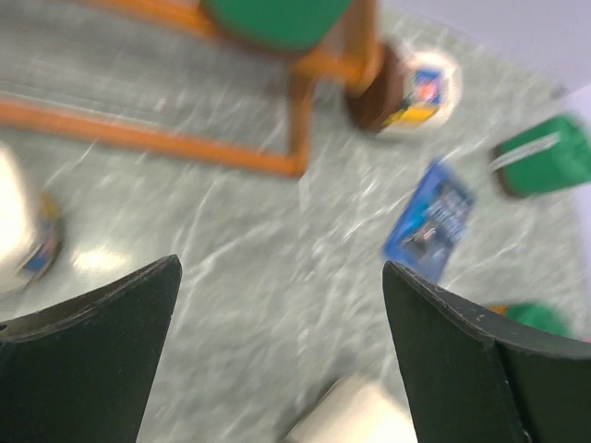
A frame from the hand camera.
- depth order point (310, 306) vs point (189, 338) - farther: Point (310, 306).
- point (505, 238) z distance from camera: 24 inches.
- point (414, 18) depth from viewpoint: 24 inches.
- point (542, 185)/point (280, 264) closer to camera: Point (280, 264).
- point (415, 81) camera distance: 17 inches.
